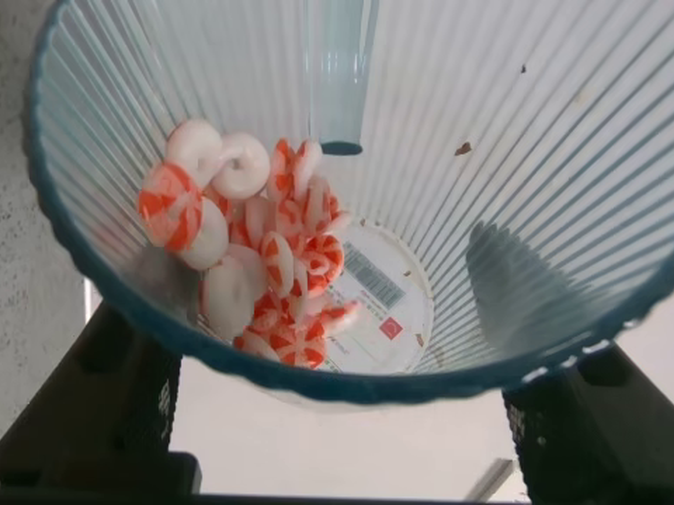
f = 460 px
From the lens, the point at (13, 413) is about 30.2 centimetres away.
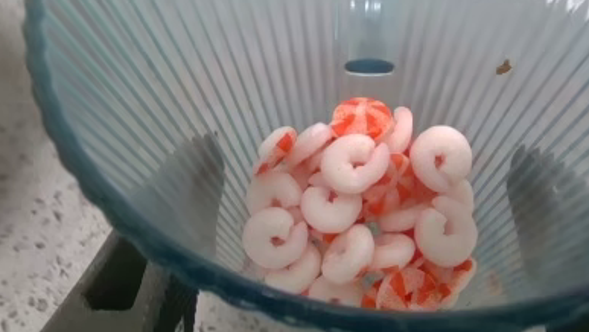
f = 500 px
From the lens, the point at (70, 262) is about 18.3 centimetres away.
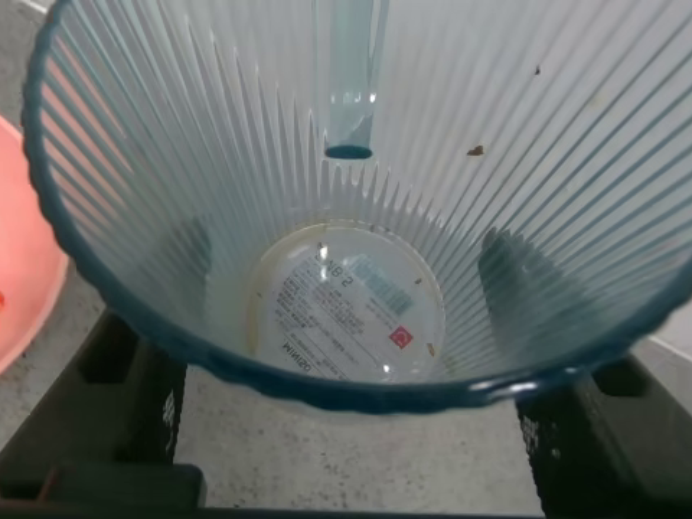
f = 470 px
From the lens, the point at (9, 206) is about 19.4 centimetres away.
